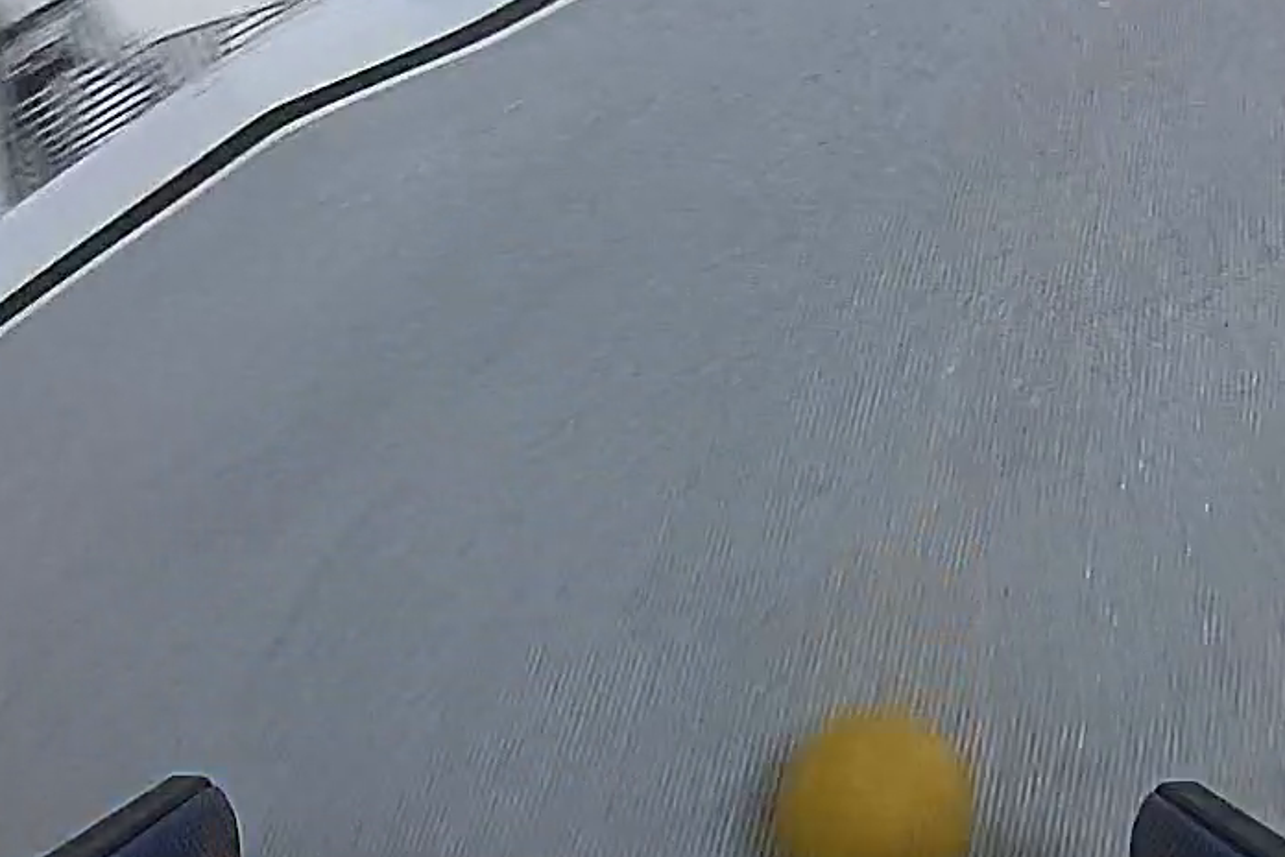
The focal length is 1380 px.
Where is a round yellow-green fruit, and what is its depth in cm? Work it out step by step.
Pixel: (872, 806)
Opposite edges: (774, 807), (972, 807)
Size in pixels = 972 - 774 = 198 px
True size ≈ 2.5 cm
Depth = focal length * true size / size in pixels = 1380 * 2.5 / 198 = 17.4 cm
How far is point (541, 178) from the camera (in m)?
0.25
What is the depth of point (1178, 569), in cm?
18.8
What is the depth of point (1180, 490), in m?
0.20
